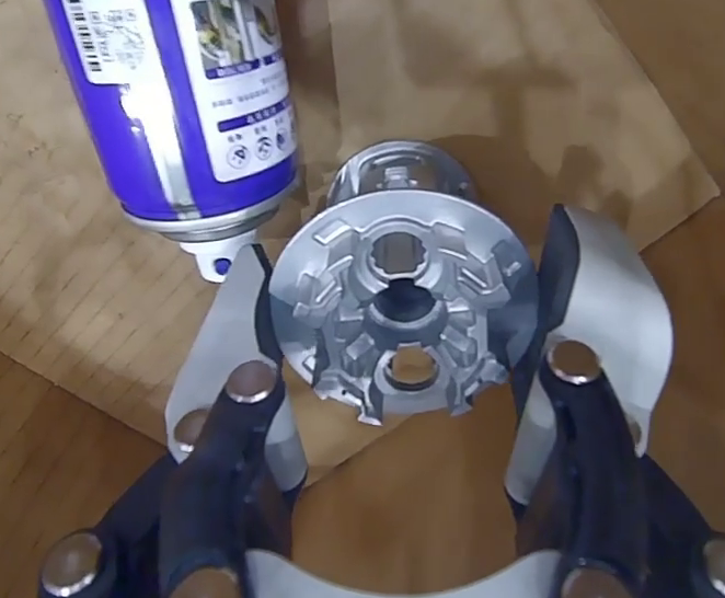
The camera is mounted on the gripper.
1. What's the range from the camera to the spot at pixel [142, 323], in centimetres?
19.5
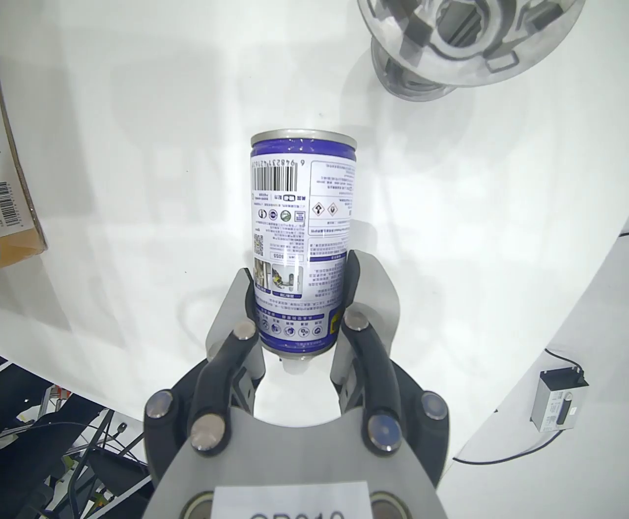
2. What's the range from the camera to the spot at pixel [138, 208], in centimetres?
15.7
